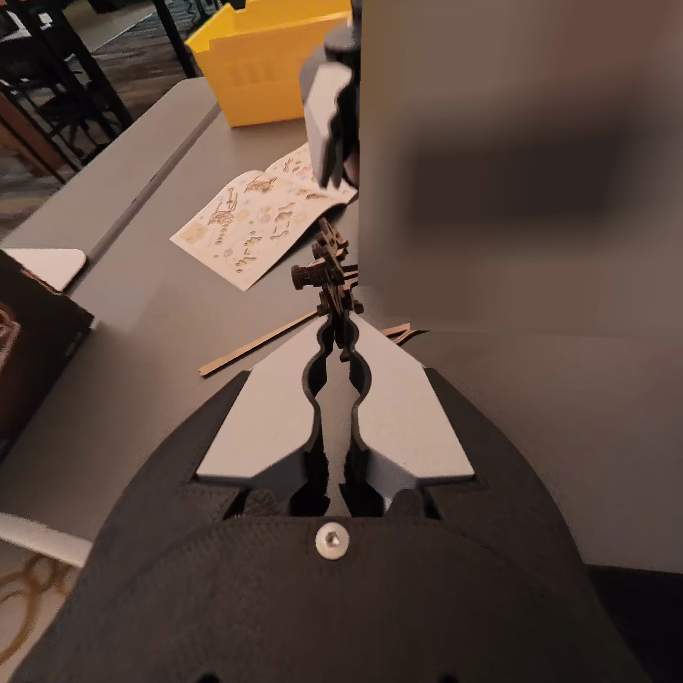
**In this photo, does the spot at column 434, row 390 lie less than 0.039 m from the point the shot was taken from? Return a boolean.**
false

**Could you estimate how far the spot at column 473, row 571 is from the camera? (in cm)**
4.6 cm

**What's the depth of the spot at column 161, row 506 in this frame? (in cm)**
5.9 cm

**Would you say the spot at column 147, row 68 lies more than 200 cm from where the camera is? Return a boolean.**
true

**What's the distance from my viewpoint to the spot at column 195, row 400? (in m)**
0.214 m

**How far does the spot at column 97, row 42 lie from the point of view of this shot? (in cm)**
436.1 cm

